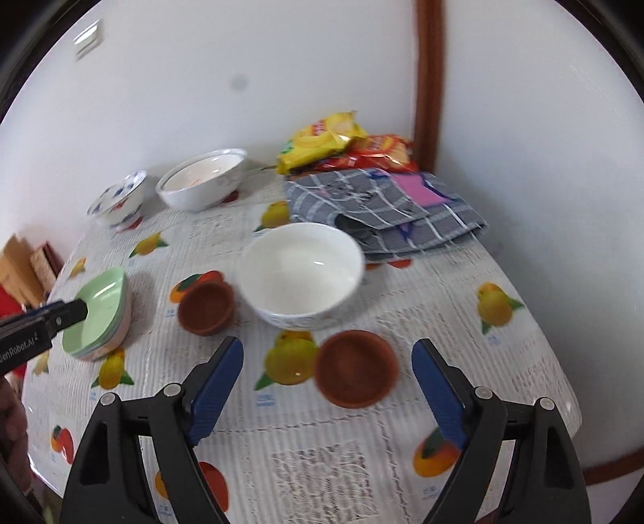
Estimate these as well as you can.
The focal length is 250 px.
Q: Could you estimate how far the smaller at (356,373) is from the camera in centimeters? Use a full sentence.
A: The camera's distance to the smaller at (356,373) comes out to 20.3 cm.
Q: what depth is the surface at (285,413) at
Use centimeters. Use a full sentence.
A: In camera coordinates, the surface at (285,413) has a depth of 19.4 cm.
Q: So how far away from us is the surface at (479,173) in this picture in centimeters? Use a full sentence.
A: The distance between the lens and the surface at (479,173) is 42.5 cm.
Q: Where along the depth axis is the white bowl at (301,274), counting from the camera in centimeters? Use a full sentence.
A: As far as I can tell, the white bowl at (301,274) is 28.2 cm from the camera.
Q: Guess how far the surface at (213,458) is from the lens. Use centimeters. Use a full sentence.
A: The camera is separated from the surface at (213,458) by 16.0 cm.
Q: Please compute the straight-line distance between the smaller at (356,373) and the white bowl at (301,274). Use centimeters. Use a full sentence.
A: A straight line from the smaller at (356,373) to the white bowl at (301,274) would be 12.9 cm long.
